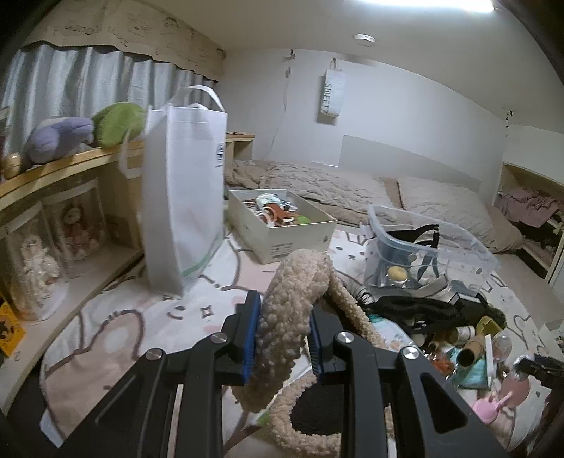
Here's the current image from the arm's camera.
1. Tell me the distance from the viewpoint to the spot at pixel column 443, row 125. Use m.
0.980
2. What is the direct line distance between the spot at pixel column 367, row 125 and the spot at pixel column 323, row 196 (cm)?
63.9
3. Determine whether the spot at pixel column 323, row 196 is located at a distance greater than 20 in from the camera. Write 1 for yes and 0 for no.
1
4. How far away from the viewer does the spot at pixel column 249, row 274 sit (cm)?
54.4
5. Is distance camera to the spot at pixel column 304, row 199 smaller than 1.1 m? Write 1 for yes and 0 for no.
1
